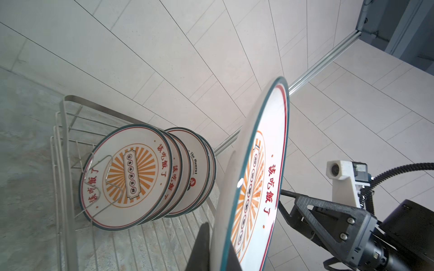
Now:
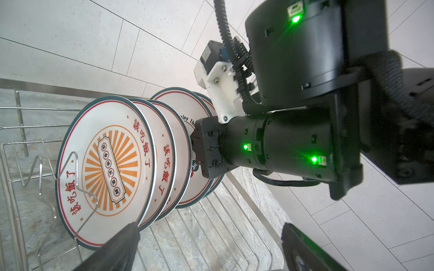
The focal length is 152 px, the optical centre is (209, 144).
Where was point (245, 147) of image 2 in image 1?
moved
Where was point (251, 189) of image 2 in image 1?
hidden
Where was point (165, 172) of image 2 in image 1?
[171, 184]
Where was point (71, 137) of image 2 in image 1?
[104, 144]
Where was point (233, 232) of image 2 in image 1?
hidden
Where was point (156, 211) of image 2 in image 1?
[161, 209]
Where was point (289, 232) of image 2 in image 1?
on the gripper
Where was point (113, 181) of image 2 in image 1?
[132, 182]
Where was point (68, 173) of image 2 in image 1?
[92, 169]
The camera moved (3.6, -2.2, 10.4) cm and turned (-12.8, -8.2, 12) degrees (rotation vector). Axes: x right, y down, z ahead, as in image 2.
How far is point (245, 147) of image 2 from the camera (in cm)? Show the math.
Match in image 1: it moved, so can't triangulate
Depth ~ 14.9 cm
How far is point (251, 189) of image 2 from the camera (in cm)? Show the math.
Match in image 1: hidden, so can't triangulate
Depth ~ 55.3 cm
